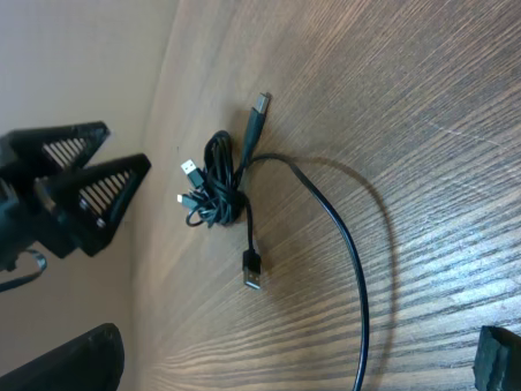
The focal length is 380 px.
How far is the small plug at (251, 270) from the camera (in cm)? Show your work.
Physical span ≈ 2.9 cm
Edge pixels: (251, 249), (251, 287)
Span in the image = 287 - 249 = 38 px
Depth = focal length · physical span / span in the image = 380 · 2.9 / 38 = 29.0 cm
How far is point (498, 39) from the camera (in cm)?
12.6
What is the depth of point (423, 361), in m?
0.15
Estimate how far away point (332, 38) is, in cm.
21.2
